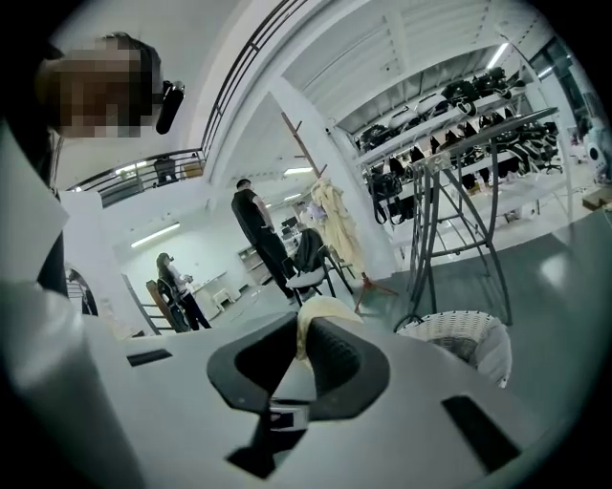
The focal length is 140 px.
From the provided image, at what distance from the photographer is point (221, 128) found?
1.629 m

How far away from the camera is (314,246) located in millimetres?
1366

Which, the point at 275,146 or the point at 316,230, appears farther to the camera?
the point at 275,146

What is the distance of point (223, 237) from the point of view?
12.253ft

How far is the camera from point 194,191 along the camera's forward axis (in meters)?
2.581

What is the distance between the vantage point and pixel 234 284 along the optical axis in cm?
361.6

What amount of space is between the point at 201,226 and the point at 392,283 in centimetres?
431.4

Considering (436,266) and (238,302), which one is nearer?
(436,266)

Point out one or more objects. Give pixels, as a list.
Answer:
- yellow cloth (311, 314)
- basket (464, 334)
- metal clothes rack (460, 181)

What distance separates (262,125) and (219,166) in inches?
43.62

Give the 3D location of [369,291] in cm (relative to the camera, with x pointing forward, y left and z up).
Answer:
(129.4, -62.1, -49.2)

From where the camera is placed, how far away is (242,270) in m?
3.854

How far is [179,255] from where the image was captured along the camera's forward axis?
2873 mm

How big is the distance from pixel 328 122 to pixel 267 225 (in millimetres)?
1269

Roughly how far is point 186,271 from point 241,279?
4.723ft

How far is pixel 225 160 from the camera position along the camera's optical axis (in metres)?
2.054

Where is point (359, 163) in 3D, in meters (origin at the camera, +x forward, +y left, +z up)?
(1.126, -0.465, 0.678)
